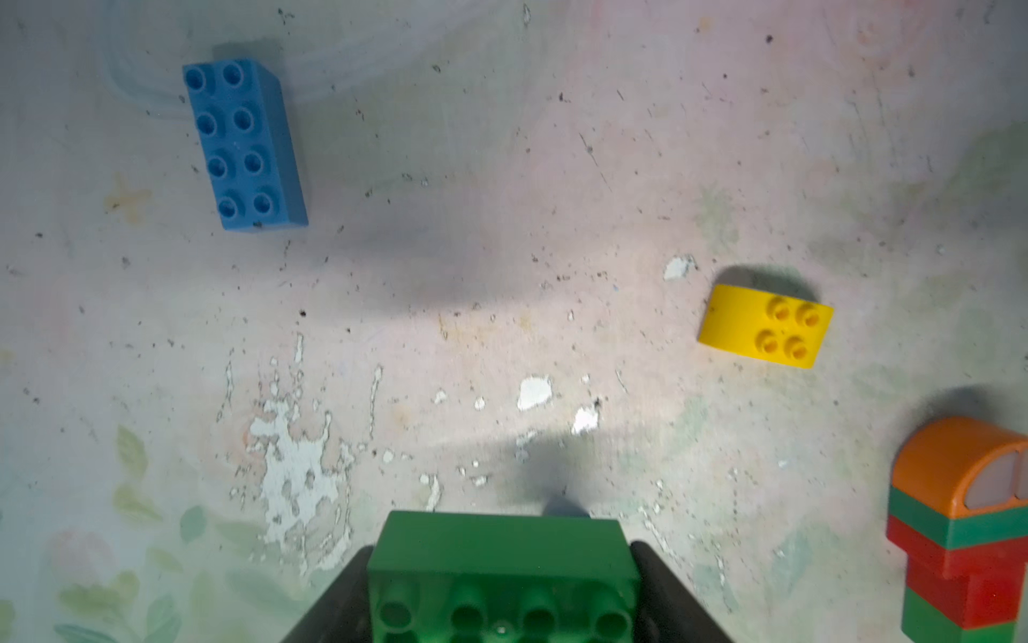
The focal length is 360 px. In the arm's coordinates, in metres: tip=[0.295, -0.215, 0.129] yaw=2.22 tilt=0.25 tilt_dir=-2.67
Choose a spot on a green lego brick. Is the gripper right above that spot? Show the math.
Green lego brick: at (501, 557)
Going straight down, the gripper lands at: (503, 548)
Gap right in the picture: about -0.001 m
Gap up in the picture: about 0.012 m, ignoring height (the point only appears below the landing spot because of the viewpoint)
Picture right, in the arm's axes = (cos(yaw), sin(yaw)) = (cos(2.22), sin(2.22)) = (-0.605, 0.797)
Picture up, in the arm's axes = (-sin(yaw), cos(yaw)) = (-0.797, -0.605)
Move = gap right * picture right + gap up * picture up = -0.001 * (-0.605, 0.797) + 0.012 * (-0.797, -0.605) = (-0.009, -0.008) m
Target = tip + move = (0.295, -0.215) + (-0.009, -0.008) = (0.286, -0.223) m
Distance to move = sqrt((-0.009)^2 + (-0.008)^2) = 0.012 m
Lined up (within 0.02 m)? 0.012 < 0.02, so yes
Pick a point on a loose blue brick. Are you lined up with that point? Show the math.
Loose blue brick: at (244, 144)
Going straight down, the gripper lands at: (503, 548)
Gap right in the picture: about -0.113 m
Gap up in the picture: about 0.118 m
Picture right, in the arm's axes = (cos(yaw), sin(yaw)) = (cos(2.22), sin(2.22)) = (-0.605, 0.797)
Picture up, in the arm's axes = (-sin(yaw), cos(yaw)) = (-0.797, -0.605)
Move = gap right * picture right + gap up * picture up = -0.113 * (-0.605, 0.797) + 0.118 * (-0.797, -0.605) = (-0.026, -0.161) m
Target = tip + move = (0.295, -0.215) + (-0.026, -0.161) = (0.269, -0.376) m
Distance to move = sqrt((-0.026)^2 + (-0.161)^2) = 0.163 m
Lined up (within 0.02 m)? 0.163 >= 0.02, so no
